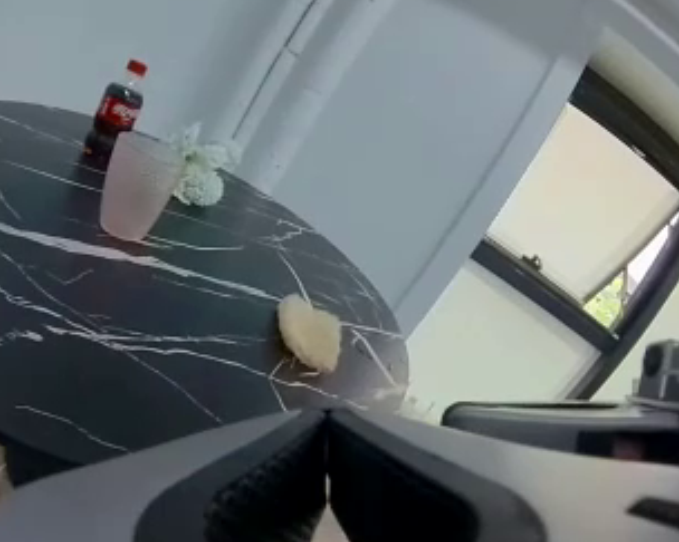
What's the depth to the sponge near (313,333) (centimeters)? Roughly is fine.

35 centimeters

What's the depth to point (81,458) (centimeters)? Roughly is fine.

13 centimeters

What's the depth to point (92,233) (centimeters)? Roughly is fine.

29 centimeters

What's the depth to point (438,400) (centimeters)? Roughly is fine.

151 centimeters

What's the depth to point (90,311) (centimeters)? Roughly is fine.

22 centimeters

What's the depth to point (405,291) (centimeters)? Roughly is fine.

115 centimeters

